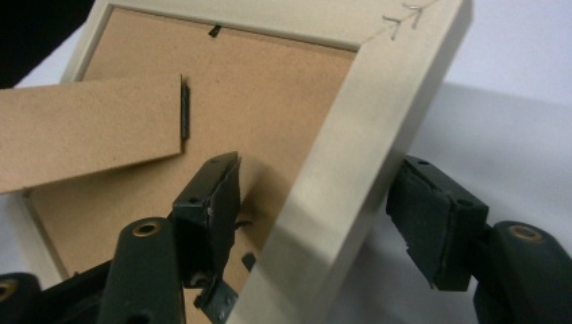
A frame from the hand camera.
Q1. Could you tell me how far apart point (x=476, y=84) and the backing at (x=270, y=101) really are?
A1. 0.116 m.

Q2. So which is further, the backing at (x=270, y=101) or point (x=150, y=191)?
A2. Point (x=150, y=191).

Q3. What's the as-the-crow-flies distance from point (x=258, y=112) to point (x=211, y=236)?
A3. 0.056 m.

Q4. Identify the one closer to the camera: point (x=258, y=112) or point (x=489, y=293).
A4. Point (x=489, y=293).

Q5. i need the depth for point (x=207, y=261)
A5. 0.072 m.

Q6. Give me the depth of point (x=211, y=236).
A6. 0.070 m.

